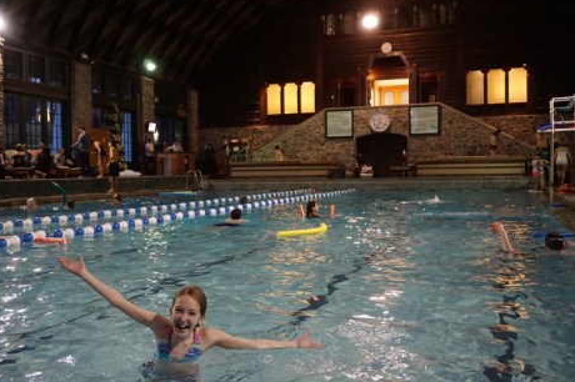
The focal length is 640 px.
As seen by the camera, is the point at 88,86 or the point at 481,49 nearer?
the point at 88,86

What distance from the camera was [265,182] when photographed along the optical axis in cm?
2243

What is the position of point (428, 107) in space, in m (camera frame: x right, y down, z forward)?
(5.72, -3.39, 26.53)

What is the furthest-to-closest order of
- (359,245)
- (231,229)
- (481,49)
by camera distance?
(481,49), (231,229), (359,245)

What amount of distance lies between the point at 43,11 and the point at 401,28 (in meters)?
15.8

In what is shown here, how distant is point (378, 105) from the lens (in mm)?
29972

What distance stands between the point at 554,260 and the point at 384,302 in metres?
2.59

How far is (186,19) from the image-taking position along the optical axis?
2781 centimetres

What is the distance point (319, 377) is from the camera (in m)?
3.18

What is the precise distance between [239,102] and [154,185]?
11.8 metres

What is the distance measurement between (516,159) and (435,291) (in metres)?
19.8

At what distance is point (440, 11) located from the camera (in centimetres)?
2907

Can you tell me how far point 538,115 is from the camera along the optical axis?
27.6 metres

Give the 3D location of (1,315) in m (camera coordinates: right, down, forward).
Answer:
(-2.01, 0.88, 4.45)

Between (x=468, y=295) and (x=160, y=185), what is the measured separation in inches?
696

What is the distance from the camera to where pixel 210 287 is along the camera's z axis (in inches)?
216

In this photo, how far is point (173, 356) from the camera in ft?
10.6

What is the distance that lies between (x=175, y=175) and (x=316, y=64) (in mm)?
9756

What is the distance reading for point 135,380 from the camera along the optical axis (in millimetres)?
3120

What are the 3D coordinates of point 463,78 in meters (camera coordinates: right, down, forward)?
(7.70, -4.96, 28.66)

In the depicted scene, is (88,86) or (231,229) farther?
(88,86)

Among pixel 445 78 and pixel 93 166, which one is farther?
pixel 445 78

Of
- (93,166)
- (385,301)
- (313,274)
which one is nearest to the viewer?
(385,301)
